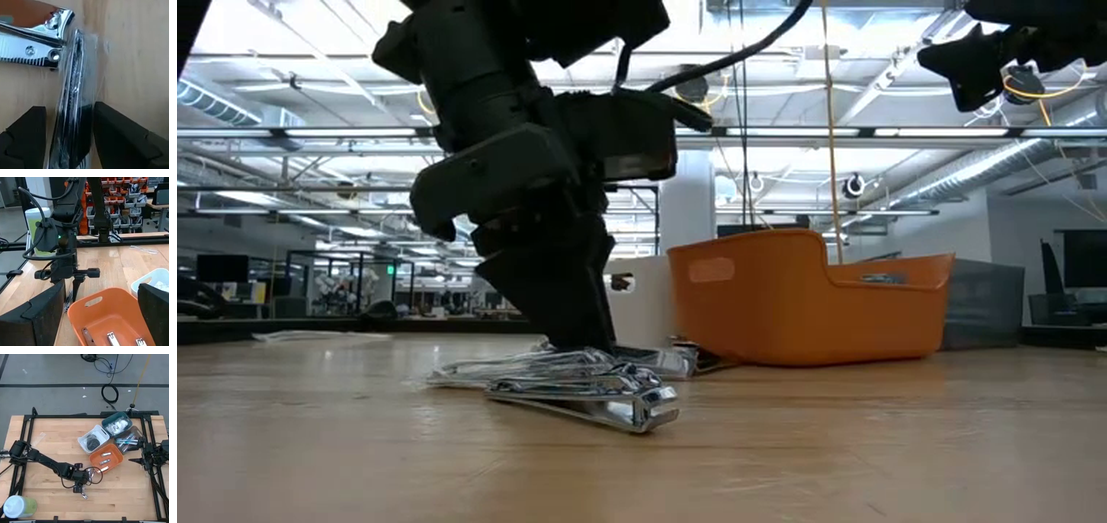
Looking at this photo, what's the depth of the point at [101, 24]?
4.3 inches

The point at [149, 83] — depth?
4.4 inches

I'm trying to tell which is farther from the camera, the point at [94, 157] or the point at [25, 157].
the point at [94, 157]

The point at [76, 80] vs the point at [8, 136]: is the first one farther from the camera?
yes

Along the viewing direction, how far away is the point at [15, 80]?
4.0 inches

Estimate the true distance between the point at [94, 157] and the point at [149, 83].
1.7 inches

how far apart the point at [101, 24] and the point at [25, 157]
2.9 inches

